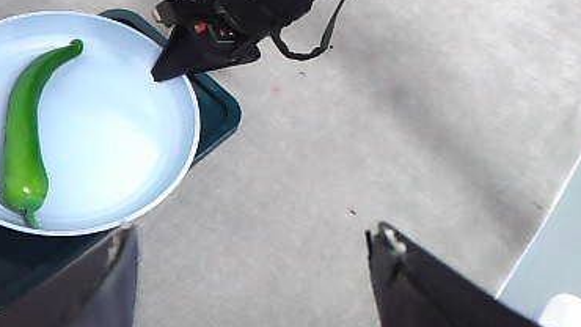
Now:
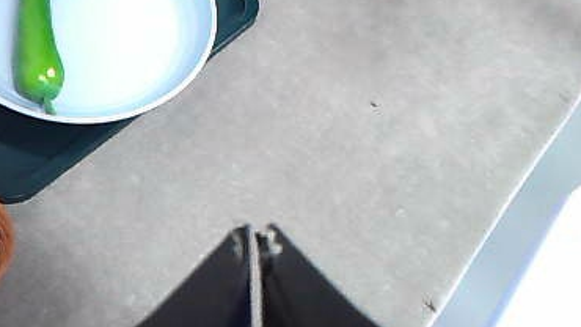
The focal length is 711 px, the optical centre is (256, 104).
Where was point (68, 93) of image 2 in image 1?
[51, 204]
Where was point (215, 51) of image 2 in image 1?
[198, 159]
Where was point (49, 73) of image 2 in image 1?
[32, 185]
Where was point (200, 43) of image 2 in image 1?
[182, 152]
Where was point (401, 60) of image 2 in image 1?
[379, 168]
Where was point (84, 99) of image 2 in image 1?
[66, 210]
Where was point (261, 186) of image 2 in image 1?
[241, 296]
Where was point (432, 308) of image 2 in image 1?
out of view
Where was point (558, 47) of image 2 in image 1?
[530, 156]
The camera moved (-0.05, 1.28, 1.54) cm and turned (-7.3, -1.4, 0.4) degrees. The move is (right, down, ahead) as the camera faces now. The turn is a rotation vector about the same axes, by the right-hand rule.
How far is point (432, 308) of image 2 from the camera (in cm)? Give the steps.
Same point in image 1: out of view, so can't triangulate
Depth ≈ 49.4 cm
